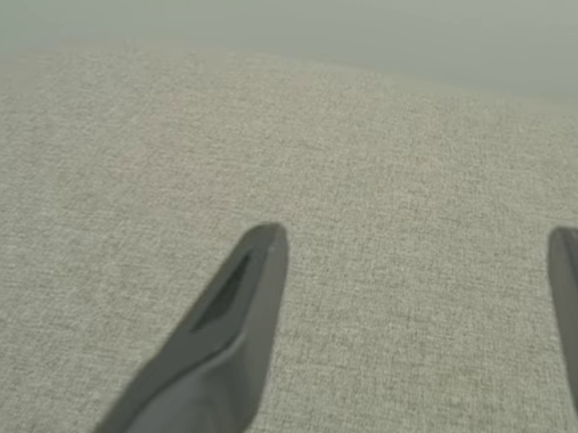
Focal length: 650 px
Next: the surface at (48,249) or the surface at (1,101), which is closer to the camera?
surface at (48,249)
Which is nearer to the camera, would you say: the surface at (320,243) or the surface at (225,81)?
surface at (320,243)
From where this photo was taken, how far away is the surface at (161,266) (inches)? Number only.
10.7
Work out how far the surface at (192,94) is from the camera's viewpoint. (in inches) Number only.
15.9
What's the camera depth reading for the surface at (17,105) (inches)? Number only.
15.6
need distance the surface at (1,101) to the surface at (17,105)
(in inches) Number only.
0.5
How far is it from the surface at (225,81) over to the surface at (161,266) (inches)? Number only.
7.4
